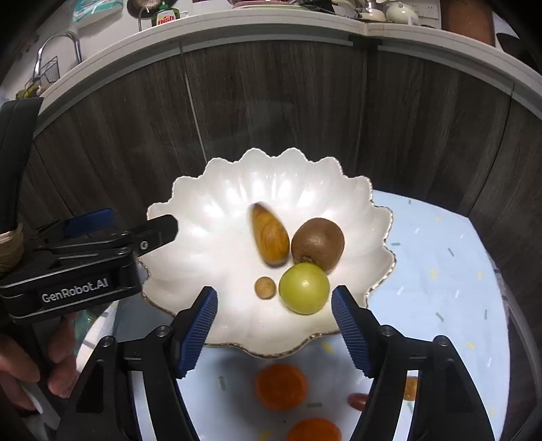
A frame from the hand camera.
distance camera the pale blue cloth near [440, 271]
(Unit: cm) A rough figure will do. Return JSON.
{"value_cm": 22}

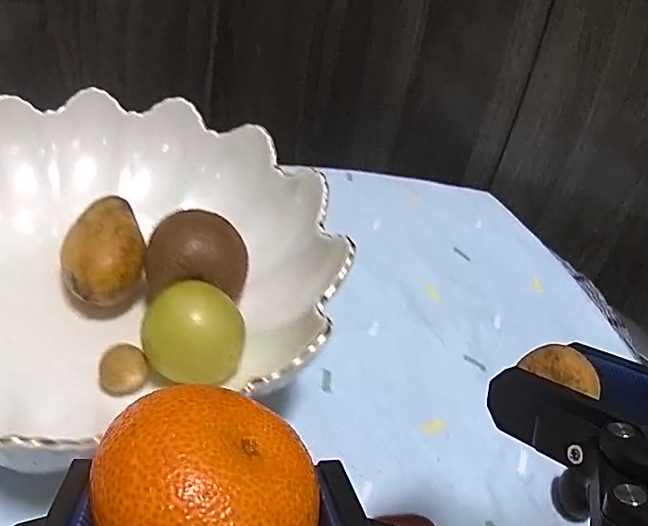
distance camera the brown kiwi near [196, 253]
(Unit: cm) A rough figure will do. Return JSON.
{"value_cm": 27}

